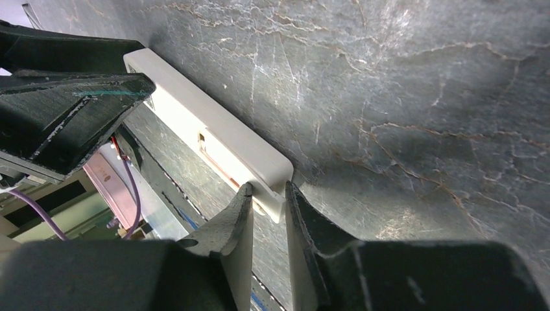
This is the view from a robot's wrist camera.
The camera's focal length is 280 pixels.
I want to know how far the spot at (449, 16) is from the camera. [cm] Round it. The spot at (449, 16) sits about 7 cm away.
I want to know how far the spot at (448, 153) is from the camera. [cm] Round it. The spot at (448, 153) sits about 9 cm away.
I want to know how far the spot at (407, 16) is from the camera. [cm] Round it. The spot at (407, 16) sits about 8 cm away.
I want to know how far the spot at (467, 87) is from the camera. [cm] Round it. The spot at (467, 87) sits about 7 cm away.
